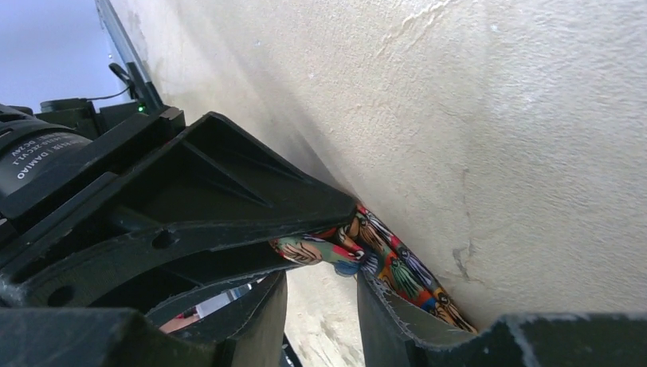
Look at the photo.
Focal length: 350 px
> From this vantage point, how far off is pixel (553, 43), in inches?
Approximately 3.1 in.
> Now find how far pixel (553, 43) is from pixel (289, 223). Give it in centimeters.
10.4 cm or so.
